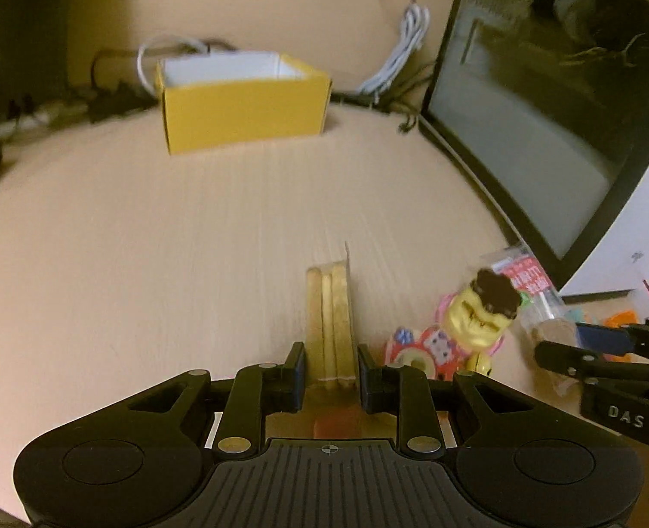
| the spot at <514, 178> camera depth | 28 centimeters |
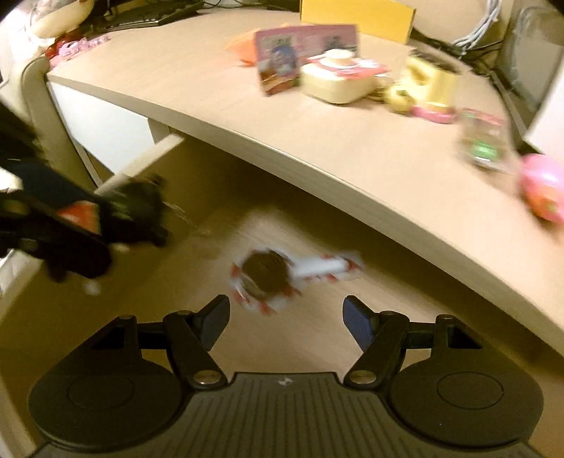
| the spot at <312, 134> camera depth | 18 centimeters |
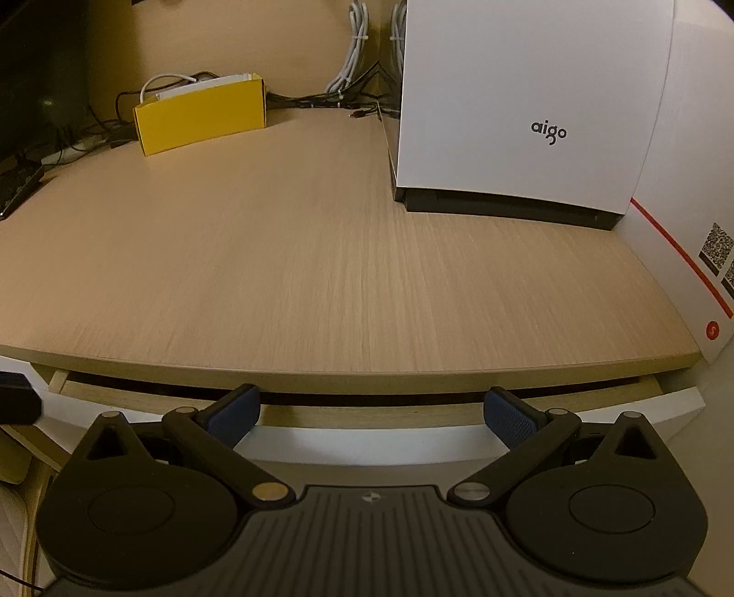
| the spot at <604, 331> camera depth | 17 centimeters |
